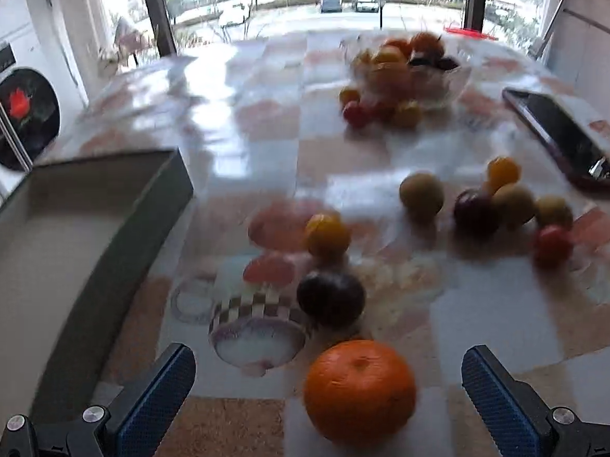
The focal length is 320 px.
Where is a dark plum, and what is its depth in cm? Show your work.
Location: (330, 297)
Endpoints: (297, 296), (365, 301)
Size in the image = sqrt((365 - 297)^2 + (301 - 296)^2) = 68 px
Physical size ≈ 2.8 cm
Depth = focal length * physical size / size in the image = 320 * 2.8 / 68 = 13.2 cm
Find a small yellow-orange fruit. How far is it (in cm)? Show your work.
Location: (326, 233)
Endpoints: (327, 212), (327, 261)
Size in the image = 261 - 212 = 49 px
Physical size ≈ 2.4 cm
Depth = focal length * physical size / size in the image = 320 * 2.4 / 49 = 15.7 cm
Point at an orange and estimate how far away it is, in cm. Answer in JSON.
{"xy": [358, 392], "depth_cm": 8.9}
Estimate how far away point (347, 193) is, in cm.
19.7
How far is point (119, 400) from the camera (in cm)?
7.1
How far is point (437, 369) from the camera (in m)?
0.125
